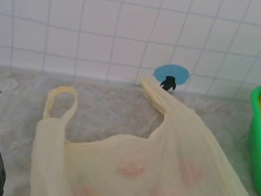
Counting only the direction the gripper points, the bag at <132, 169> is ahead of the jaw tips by 0.26 m.
